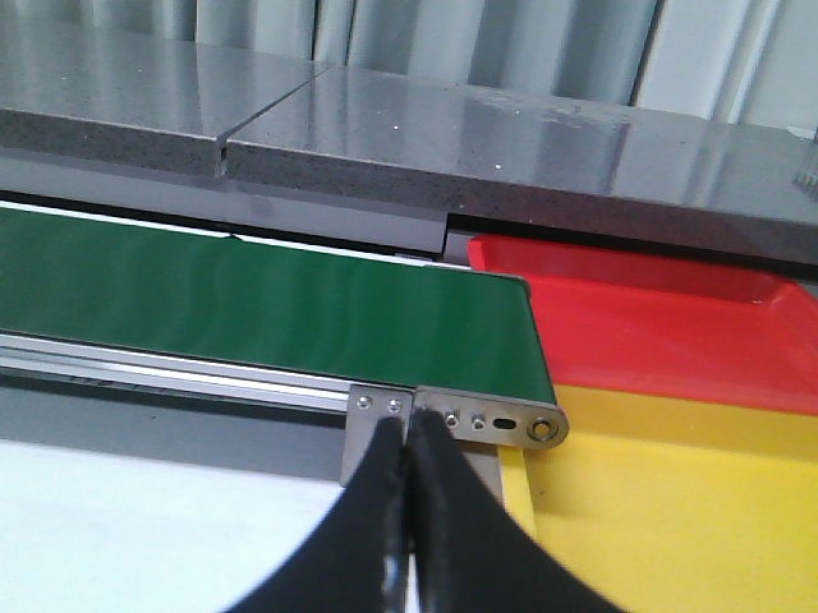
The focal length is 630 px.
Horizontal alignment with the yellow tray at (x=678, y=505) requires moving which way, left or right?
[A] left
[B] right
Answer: B
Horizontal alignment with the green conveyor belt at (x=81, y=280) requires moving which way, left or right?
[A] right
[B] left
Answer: B
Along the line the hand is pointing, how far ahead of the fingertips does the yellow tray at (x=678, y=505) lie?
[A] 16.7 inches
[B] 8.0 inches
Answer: B
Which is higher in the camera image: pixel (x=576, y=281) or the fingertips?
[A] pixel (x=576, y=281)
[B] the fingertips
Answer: A
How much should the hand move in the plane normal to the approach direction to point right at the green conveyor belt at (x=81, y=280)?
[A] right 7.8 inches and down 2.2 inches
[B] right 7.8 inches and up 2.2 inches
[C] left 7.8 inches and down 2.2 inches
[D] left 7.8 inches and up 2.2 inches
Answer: C
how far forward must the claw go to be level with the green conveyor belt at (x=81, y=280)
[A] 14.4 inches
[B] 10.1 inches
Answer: B
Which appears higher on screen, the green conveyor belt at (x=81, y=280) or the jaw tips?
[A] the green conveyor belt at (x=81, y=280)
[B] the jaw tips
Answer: A
